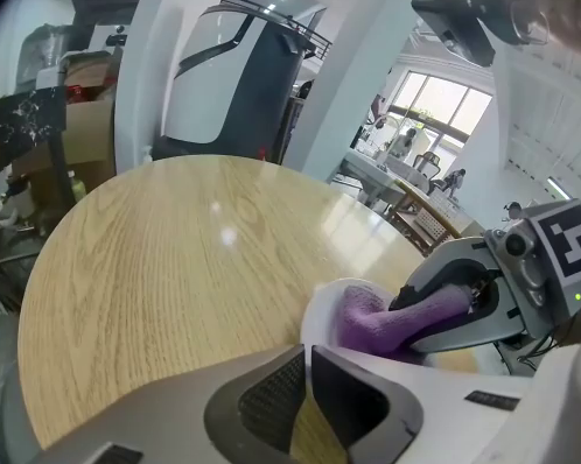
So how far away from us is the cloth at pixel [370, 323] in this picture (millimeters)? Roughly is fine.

About 109 millimeters.

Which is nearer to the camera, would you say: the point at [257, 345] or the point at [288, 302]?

The point at [257, 345].

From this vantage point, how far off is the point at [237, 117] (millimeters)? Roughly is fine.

About 889 millimeters.

